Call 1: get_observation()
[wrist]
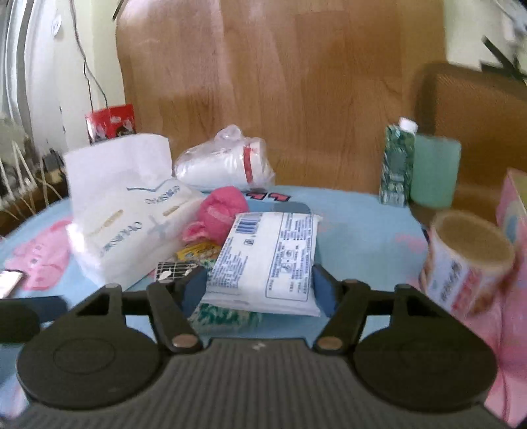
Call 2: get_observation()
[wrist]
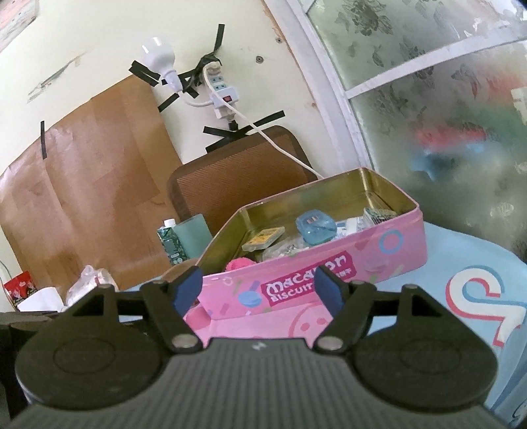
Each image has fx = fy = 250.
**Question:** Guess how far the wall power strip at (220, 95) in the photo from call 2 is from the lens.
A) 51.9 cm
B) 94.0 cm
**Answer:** A) 51.9 cm

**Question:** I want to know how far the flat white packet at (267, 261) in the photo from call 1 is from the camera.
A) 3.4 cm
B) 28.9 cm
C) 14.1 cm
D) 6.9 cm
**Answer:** C) 14.1 cm

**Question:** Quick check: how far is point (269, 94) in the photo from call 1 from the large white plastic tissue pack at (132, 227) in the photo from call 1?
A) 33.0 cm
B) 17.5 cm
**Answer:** A) 33.0 cm

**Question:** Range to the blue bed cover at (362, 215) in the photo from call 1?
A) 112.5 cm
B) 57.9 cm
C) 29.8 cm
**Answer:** C) 29.8 cm

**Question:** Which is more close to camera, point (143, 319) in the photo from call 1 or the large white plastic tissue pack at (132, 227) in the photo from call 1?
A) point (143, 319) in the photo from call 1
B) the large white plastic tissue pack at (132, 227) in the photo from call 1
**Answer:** A) point (143, 319) in the photo from call 1

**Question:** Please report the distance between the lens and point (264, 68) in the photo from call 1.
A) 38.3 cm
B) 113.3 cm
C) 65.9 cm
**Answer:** A) 38.3 cm

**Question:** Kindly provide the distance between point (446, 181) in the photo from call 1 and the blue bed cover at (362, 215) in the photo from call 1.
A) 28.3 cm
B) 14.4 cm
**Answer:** B) 14.4 cm

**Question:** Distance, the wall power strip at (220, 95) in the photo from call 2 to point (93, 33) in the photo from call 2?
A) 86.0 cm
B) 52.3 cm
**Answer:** B) 52.3 cm

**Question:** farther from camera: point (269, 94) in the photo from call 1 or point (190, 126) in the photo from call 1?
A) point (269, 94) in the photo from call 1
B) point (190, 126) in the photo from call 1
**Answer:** B) point (190, 126) in the photo from call 1

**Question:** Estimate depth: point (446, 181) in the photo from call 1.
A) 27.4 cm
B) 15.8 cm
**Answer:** A) 27.4 cm

